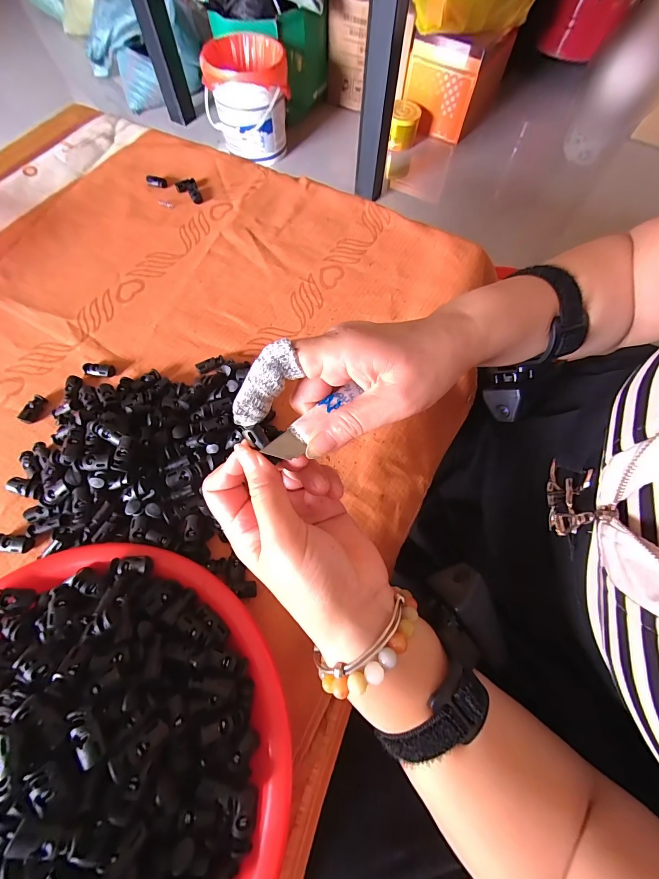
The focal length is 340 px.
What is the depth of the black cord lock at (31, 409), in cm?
31.7
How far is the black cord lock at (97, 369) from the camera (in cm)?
33.6
